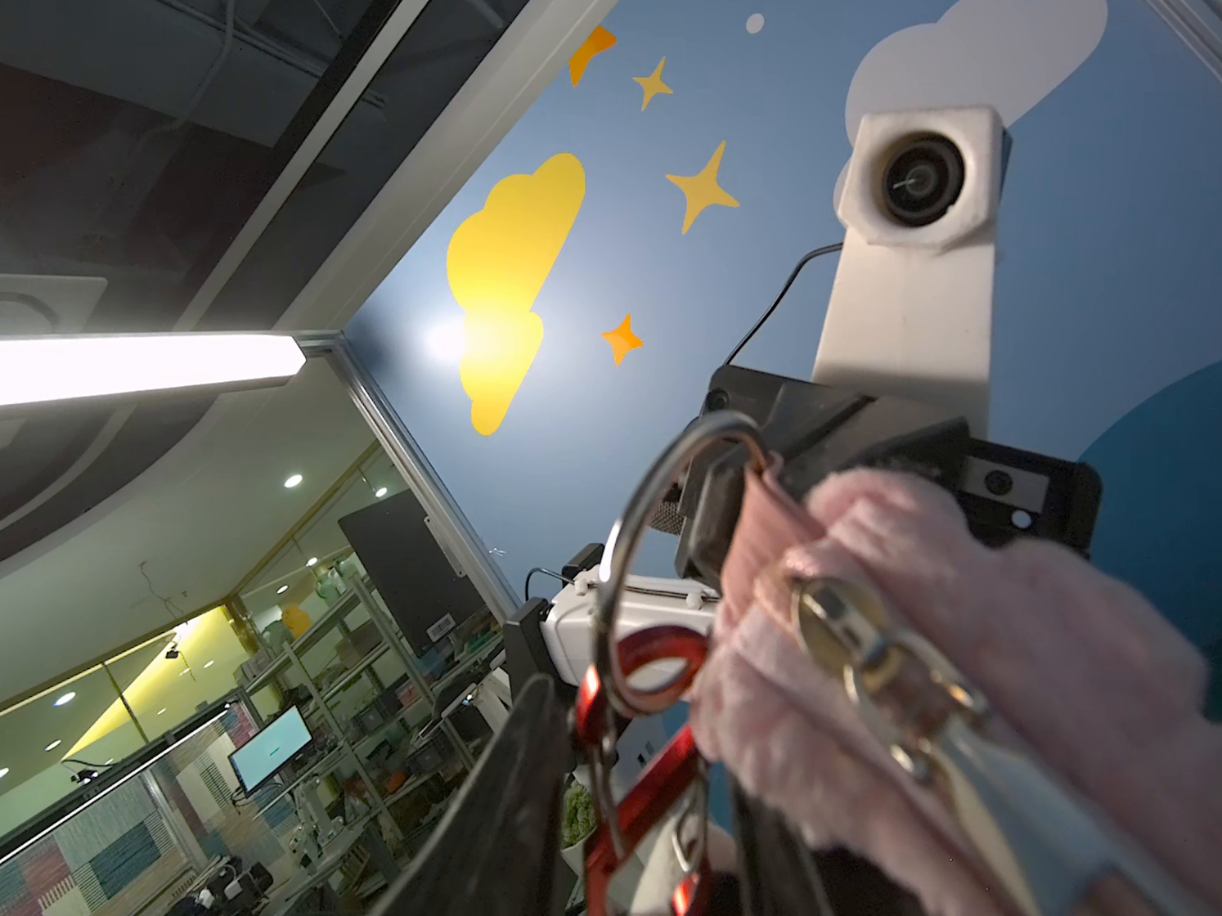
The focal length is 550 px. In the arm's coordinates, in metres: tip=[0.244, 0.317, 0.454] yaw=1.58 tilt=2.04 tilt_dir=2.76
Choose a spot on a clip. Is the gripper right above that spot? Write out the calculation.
Clip: pixel (656, 640)
Going straight down, the gripper lands at: (637, 707)
Offset right in the picture: about 0.008 m
Offset up in the picture: about 0.004 m
Picture right, in the arm's axes = (cos(yaw), sin(yaw)) = (cos(1.58), sin(1.58)) = (-0.009, 1.000)
Picture up, in the arm's axes = (-sin(yaw), cos(yaw)) = (-1.000, -0.009)
Move = offset right * picture right + offset up * picture up = 0.008 * (-0.009, 1.000) + 0.004 * (-1.000, -0.009) = (-0.004, 0.008) m
New position = tip + move = (0.244, 0.317) + (-0.004, 0.008) = (0.240, 0.325) m
Length of the move = sqrt((-0.004)^2 + 0.008^2) = 0.009 m
Lined up (within 0.02 m)? 0.009 < 0.02, so yes
